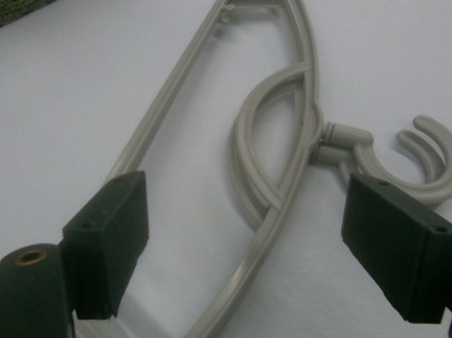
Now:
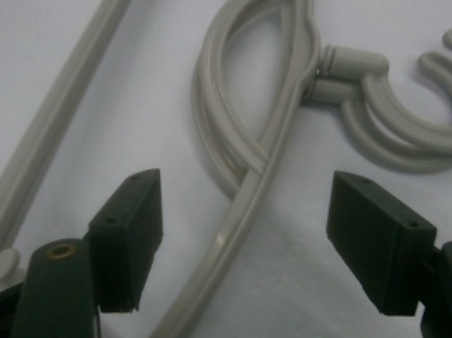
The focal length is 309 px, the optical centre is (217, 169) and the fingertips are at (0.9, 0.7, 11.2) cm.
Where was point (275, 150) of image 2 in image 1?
[290, 194]
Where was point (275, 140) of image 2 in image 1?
[290, 187]
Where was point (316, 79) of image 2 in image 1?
[320, 146]
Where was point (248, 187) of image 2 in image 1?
[269, 221]
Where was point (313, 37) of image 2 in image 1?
[318, 115]
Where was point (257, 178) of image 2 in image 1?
[276, 214]
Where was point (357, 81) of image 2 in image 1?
[351, 148]
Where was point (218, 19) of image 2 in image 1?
[249, 98]
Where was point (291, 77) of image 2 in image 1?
[302, 142]
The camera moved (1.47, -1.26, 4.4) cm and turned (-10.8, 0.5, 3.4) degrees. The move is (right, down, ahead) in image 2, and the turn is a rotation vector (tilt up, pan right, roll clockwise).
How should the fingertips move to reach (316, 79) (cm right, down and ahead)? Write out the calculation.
Match in image 1: (320, 146)
Lens distortion: small
Without the rotation = (320, 146) rotated by (10.8, -0.5, -3.4) degrees = (317, 80)
Shift in x = 317 − 316 = 1 px, too small to triangulate
Depth ≈ 14.1 cm
Right of the camera = (x − centre x) × depth ÷ focal length = (316 − 217) × 14.1 ÷ 309 = 4.5 cm
Down from the camera = (y − centre y) × depth ÷ focal length = (79 − 169) × 14.1 ÷ 309 = -4.1 cm
Offset = (right, down, depth) − fingertips = (4.5, -4.1, 14.1) − (0.9, 0.7, 11.2) = (3.6, -4.8, 2.9) cm
Between the fingers? no
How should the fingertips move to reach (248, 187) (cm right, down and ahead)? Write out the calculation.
Match in image 1: (269, 221)
Lens distortion: small
Without the rotation = (269, 221) rotated by (10.8, -0.5, -3.4) degrees = (267, 159)
Shift in y = 159 − 187 = -28 px
Pixels from centre = 159 − 169 = -10 px
Depth = (focal length × move down − pixels from centre × move ahead) ÷ shift = (309 × (-1.26) − (-10) × 4.4) ÷ (-28) = (-389.34 − (-44)) ÷ (-28) = -345.34 ÷ (-28) = 12.3 cm
Right of the camera = (x − centre x) × depth ÷ focal length = (248 − 217) × 12.3 ÷ 309 = 1.2 cm
Down from the camera = (y − centre y) × depth ÷ focal length = (187 − 169) × 12.3 ÷ 309 = 0.7 cm
Offset = (right, down, depth) − fingertips = (1.2, 0.7, 12.3) − (0.9, 0.7, 11.2) = (0.3, 0.0, 1.1) cm
Between the fingers? maybe
